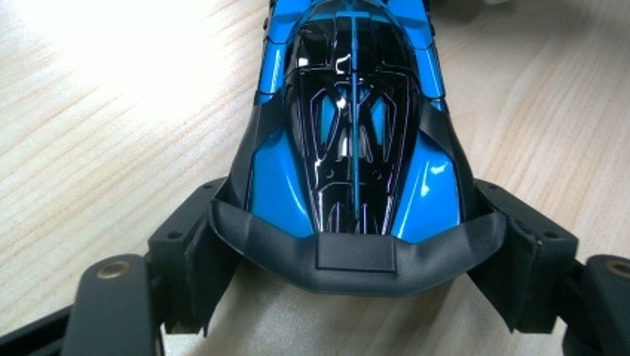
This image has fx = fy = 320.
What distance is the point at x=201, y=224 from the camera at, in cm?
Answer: The camera is 6.9 cm from the point at x=201, y=224.
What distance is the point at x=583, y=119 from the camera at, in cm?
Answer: The camera is 13.3 cm from the point at x=583, y=119.
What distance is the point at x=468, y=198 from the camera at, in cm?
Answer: The camera is 7.6 cm from the point at x=468, y=198.
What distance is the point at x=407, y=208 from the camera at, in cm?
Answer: The camera is 7.4 cm from the point at x=407, y=208.
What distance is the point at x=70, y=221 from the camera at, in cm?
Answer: The camera is 10.9 cm from the point at x=70, y=221.
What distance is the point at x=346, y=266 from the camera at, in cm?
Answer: The camera is 6.2 cm from the point at x=346, y=266.
